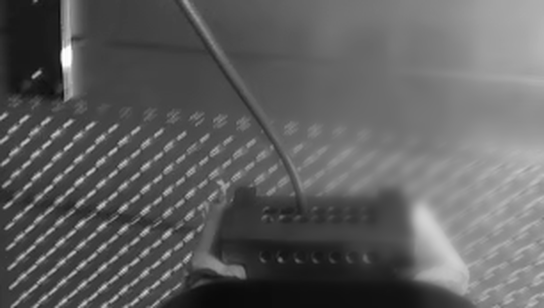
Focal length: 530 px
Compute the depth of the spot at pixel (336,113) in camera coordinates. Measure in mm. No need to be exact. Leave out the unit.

426

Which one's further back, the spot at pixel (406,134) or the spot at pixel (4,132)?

spot at pixel (4,132)

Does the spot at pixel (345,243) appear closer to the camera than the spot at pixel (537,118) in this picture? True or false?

True.

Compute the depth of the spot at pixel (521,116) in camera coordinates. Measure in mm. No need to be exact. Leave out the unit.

401

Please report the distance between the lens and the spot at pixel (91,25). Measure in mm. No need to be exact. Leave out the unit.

444

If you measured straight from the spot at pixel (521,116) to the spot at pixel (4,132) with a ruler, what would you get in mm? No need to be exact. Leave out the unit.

432

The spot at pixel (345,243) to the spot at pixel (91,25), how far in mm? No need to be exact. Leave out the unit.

392

